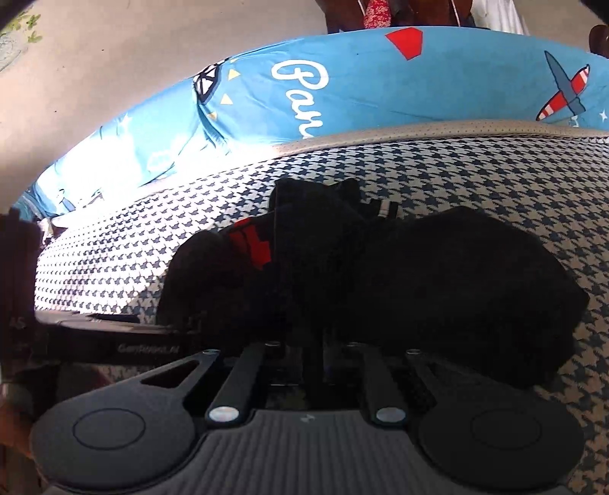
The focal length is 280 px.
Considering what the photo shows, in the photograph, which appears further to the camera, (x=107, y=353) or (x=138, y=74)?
(x=138, y=74)

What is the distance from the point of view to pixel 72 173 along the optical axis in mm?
493

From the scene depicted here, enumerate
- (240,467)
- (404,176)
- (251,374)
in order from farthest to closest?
(404,176)
(251,374)
(240,467)

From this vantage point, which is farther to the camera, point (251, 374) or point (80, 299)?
point (80, 299)

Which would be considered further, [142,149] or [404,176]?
[142,149]

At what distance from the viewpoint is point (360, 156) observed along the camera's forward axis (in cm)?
34.4

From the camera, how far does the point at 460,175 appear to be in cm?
27.4

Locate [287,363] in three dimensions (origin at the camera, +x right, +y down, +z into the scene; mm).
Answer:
(-7, 34, 93)

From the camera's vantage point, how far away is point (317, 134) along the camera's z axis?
402mm

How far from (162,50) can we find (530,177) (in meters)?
1.21

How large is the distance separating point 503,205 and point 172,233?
39.8cm

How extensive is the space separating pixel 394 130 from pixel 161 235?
0.36 m

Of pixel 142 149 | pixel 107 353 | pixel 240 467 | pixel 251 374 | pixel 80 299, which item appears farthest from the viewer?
pixel 142 149

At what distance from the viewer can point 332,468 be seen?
1.64 inches

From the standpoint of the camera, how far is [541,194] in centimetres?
22.2

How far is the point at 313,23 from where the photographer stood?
1067 millimetres

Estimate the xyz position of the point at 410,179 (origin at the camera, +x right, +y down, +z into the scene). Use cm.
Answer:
(11.5, -9.5, 29.0)

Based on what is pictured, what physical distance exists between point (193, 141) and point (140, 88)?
0.71 m

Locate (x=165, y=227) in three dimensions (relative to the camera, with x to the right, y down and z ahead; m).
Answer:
(-0.202, -0.053, 0.367)

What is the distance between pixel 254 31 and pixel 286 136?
1.03 m

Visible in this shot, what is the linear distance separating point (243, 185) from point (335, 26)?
126.4 cm

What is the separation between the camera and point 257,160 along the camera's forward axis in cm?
41.1

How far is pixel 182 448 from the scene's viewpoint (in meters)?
0.04
